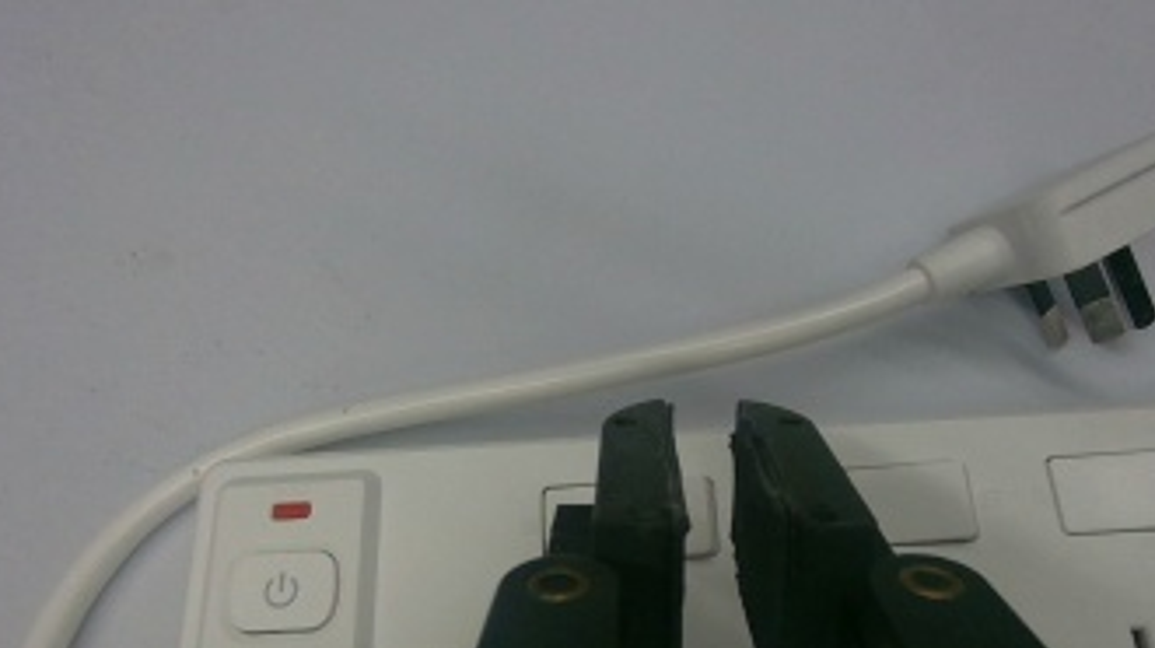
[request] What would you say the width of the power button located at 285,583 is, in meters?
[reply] 0.013 meters
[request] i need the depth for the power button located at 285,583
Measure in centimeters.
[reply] 12.7 centimeters
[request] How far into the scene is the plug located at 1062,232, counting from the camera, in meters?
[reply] 0.138 meters
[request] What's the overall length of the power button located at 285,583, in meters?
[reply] 0.018 meters
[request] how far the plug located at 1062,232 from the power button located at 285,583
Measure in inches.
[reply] 5.9 inches
